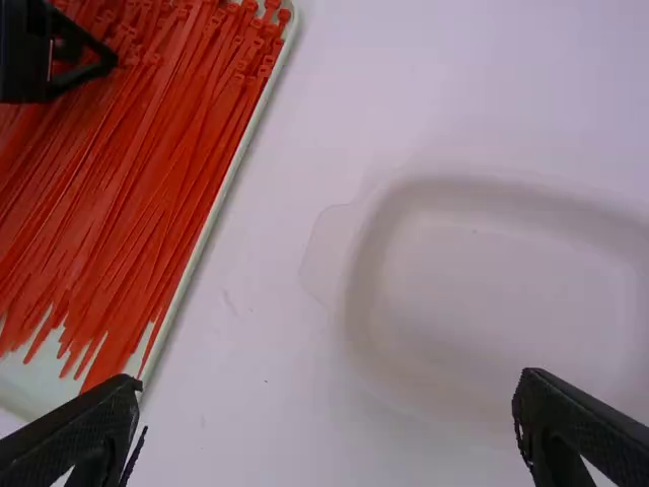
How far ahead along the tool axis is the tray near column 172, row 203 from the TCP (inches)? 8.2
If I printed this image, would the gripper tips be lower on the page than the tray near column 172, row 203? yes
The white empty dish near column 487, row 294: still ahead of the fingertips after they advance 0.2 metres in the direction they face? no
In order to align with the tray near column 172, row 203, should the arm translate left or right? left
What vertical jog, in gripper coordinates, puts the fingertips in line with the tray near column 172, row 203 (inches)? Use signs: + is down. 1.0
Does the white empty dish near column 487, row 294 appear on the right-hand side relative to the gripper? yes
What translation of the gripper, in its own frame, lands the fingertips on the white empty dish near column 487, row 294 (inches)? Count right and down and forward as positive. [4.0, 2.5, 5.6]
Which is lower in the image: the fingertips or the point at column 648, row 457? the point at column 648, row 457
